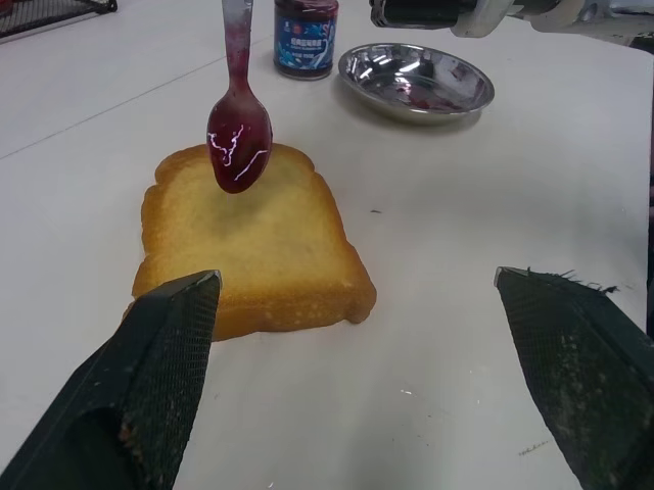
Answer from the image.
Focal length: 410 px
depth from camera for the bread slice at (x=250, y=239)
20.6 centimetres.
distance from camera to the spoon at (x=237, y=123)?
16.4 centimetres.
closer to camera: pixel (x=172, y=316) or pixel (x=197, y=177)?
Pixel (x=172, y=316).
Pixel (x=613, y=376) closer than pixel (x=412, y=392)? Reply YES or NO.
YES.
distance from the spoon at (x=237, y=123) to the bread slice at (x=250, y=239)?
6.3 centimetres.
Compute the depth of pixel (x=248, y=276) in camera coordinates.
18.9 centimetres.
